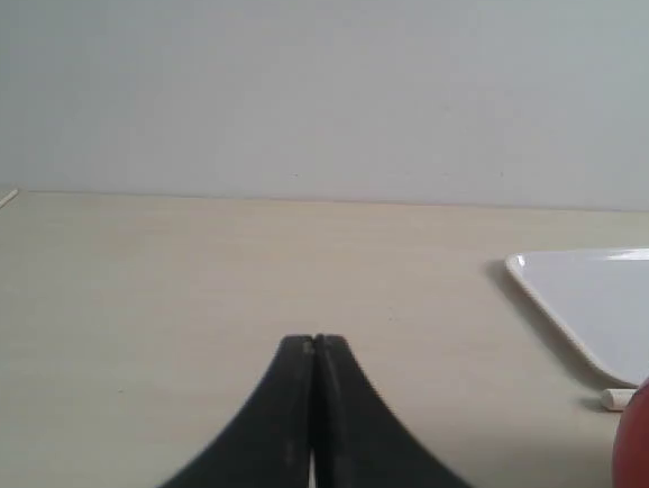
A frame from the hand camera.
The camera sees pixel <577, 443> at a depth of 15in.
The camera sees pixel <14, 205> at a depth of 26in.
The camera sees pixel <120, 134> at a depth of 26in.
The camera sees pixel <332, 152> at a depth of 26in.
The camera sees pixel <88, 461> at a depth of 14in.
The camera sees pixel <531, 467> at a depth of 14in.
